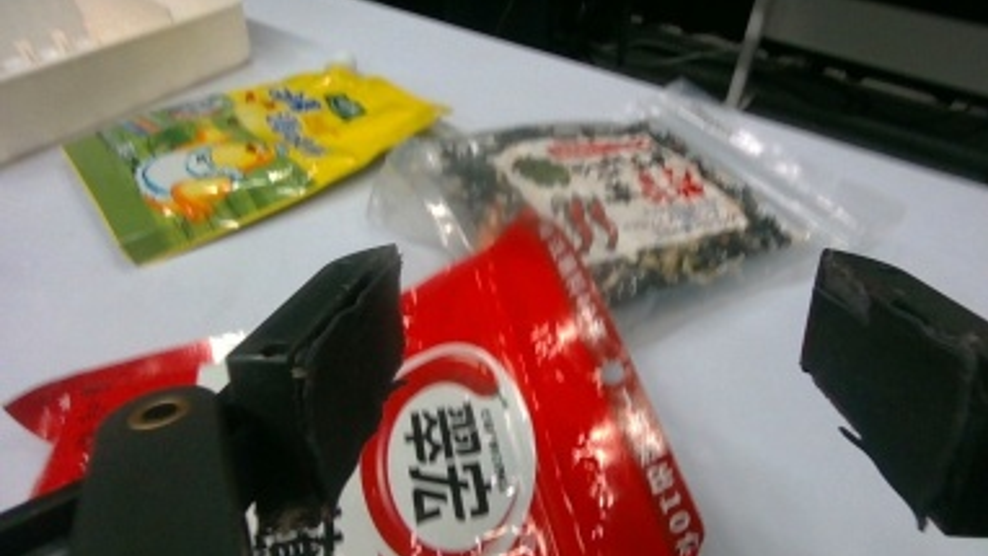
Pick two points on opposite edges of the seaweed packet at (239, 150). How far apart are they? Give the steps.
Real size ~ 19.9 cm
Edges: (99, 207), (397, 88)
Size in pixels = sqrt((397 - 99)**2 + (207 - 88)**2) = 321 px
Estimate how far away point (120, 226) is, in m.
0.286
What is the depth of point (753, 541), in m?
0.203
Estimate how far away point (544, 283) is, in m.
0.223
